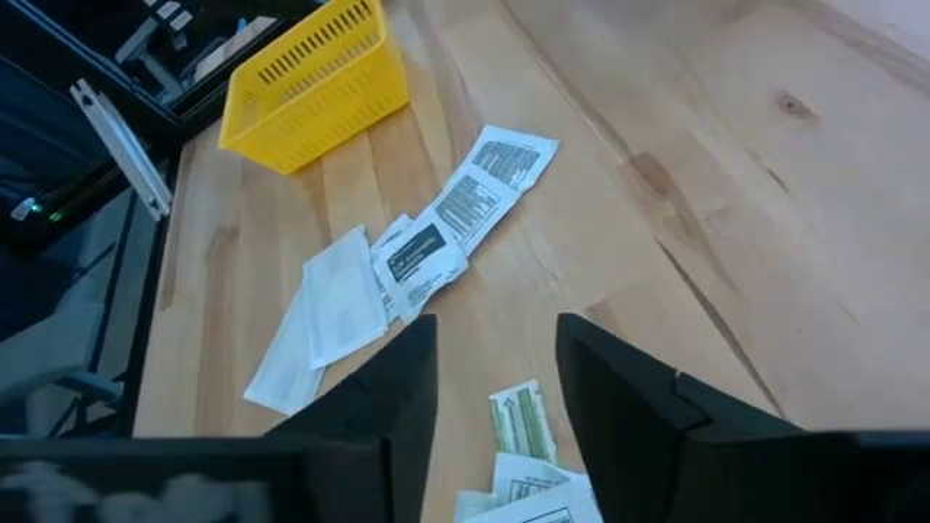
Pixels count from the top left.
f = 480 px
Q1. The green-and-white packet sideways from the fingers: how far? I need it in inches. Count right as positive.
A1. +0.5

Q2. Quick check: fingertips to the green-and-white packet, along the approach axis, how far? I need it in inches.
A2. 2.9

